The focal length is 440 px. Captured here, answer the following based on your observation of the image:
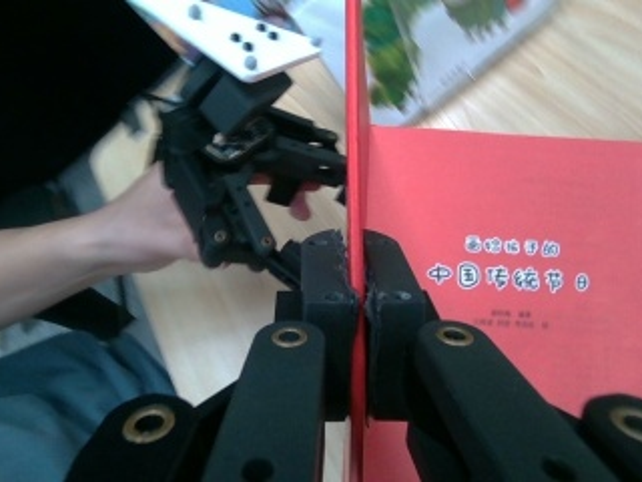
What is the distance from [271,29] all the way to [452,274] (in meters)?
0.140

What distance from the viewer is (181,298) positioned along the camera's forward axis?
42.0 centimetres

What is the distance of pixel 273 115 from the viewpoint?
24.6 centimetres

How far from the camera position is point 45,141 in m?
0.809

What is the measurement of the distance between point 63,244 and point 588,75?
0.403 meters

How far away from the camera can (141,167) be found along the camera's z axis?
0.488 meters

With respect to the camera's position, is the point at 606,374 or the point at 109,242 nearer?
the point at 606,374

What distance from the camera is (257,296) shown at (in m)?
0.387

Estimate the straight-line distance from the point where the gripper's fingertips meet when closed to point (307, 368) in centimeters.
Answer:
5.0

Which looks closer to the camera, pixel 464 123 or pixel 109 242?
pixel 109 242

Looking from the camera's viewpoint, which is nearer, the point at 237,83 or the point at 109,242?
the point at 237,83

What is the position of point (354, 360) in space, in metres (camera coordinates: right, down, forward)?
(0.006, 0.023, 0.083)

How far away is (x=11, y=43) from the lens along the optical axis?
0.658 m

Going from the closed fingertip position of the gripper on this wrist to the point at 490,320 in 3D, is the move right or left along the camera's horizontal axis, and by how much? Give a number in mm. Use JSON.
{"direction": "right", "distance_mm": 62}

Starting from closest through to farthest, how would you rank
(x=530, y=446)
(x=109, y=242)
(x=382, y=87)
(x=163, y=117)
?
(x=530, y=446) < (x=163, y=117) < (x=109, y=242) < (x=382, y=87)

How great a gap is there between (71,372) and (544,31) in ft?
1.741

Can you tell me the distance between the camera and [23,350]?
1.506ft

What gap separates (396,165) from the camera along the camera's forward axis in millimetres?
185

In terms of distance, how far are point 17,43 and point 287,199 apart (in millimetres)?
660

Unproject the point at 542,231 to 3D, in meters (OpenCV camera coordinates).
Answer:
(0.092, -0.004, 0.184)

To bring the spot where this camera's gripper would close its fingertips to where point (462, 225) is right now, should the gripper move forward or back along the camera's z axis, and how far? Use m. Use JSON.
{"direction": "forward", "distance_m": 0.071}

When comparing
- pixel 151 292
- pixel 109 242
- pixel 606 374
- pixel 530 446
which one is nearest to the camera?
pixel 530 446

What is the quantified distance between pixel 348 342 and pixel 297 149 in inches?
7.05

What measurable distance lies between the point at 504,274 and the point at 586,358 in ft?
0.151

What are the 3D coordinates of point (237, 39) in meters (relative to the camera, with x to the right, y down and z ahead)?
(-0.038, -0.091, 0.195)

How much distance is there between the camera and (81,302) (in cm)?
54.0

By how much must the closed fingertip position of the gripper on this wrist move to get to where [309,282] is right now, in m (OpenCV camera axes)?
(-0.008, 0.000, -0.027)
